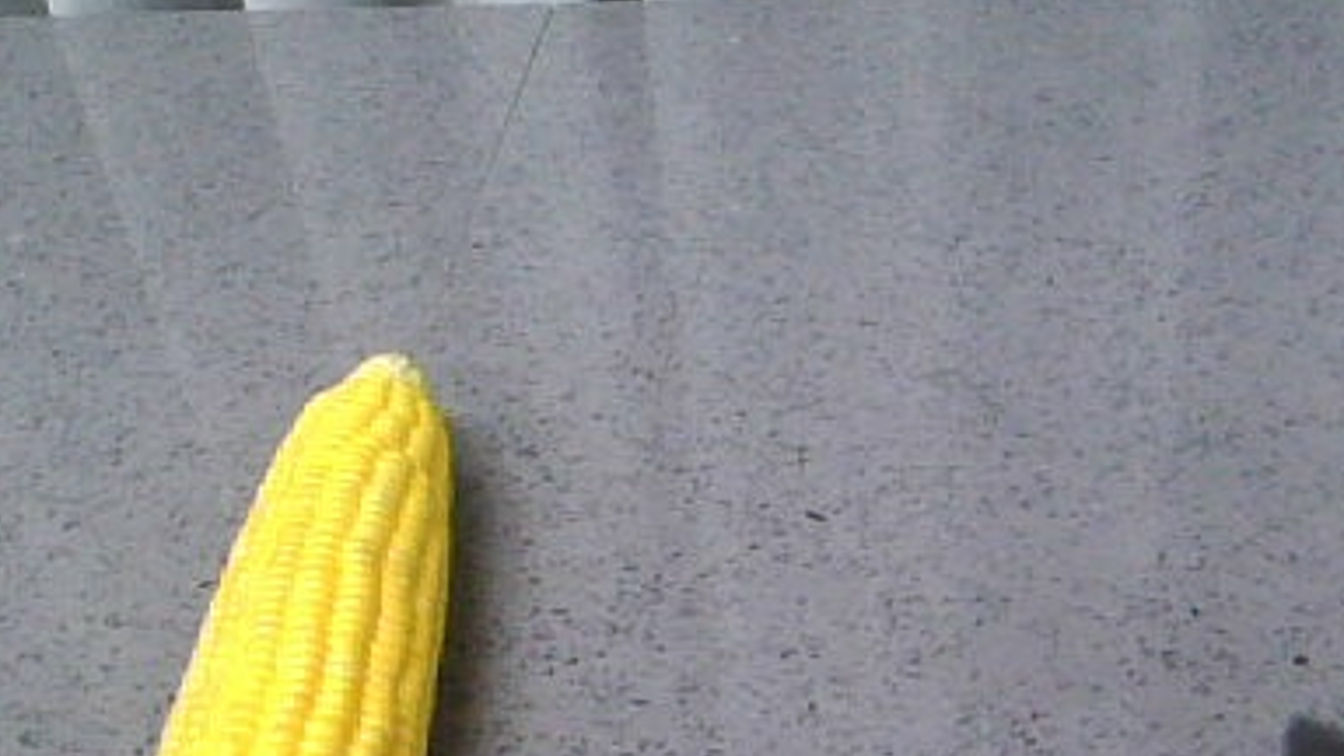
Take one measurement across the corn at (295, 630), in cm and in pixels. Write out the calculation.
Real size ≈ 4.9 cm
Opposite edges: (209, 609), (436, 666)
Size in the image = √((436 - 209)² + (666 - 609)²) = 234 px
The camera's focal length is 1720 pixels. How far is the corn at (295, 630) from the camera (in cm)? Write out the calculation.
Depth = focal length · real size / size in the image = 1720 · 4.9 / 234 = 36.0 cm
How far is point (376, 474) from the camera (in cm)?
39.9
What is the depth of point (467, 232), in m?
0.582
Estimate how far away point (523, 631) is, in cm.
41.7
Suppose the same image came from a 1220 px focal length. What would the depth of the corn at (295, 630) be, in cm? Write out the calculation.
Depth = focal length · real size / size in the image = 1220 · 4.9 / 234 = 25.5 cm
